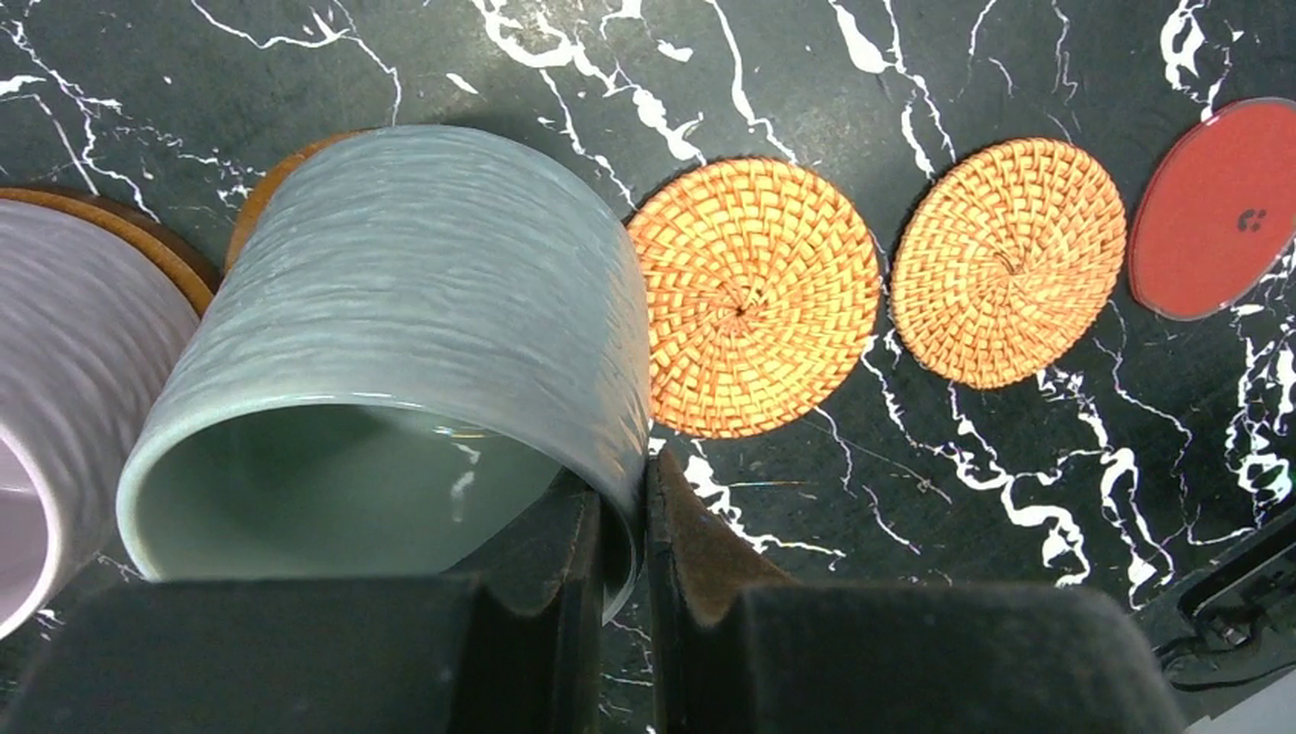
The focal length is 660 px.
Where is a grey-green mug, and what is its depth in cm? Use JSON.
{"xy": [398, 335], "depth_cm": 10.2}
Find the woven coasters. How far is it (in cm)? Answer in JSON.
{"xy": [757, 298], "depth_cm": 24.7}
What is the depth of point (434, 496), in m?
0.165
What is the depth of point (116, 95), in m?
0.195
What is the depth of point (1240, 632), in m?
0.369
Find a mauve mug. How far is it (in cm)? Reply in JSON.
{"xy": [63, 413], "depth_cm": 14.9}
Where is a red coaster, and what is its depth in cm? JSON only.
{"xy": [1223, 207], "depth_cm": 26.7}
